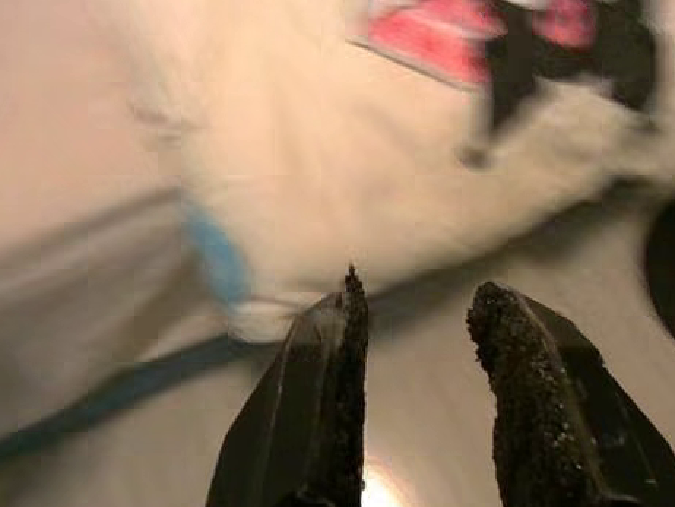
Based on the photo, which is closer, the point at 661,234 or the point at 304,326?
the point at 304,326

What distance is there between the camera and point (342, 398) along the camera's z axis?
0.082 m

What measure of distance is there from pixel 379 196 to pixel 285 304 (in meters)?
0.098

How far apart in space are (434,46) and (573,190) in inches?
6.38

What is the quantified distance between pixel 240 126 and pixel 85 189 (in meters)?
0.118

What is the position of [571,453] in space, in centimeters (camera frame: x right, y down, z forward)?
(2.9, 2.5, 7.2)

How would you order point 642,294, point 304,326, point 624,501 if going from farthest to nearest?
point 642,294 > point 304,326 > point 624,501

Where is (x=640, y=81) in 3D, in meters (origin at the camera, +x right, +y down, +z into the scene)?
(0.226, -0.129, 0.424)

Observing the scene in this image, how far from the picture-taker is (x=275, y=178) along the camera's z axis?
0.384 metres

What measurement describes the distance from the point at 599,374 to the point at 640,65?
1.388 feet

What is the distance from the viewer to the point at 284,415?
0.076m

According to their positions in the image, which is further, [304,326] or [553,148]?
[553,148]

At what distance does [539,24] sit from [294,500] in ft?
1.365

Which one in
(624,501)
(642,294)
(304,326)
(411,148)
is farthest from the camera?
(642,294)

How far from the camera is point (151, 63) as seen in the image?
44.2cm

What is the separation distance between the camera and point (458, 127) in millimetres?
397

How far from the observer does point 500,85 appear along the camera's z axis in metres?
0.400

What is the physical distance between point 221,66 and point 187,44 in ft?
0.121

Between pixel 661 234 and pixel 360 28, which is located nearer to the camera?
pixel 360 28

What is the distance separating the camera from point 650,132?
0.445 m

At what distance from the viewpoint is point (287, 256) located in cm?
39.3

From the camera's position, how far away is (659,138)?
451 mm

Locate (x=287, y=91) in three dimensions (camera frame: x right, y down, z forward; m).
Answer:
(-0.032, -0.107, 0.389)
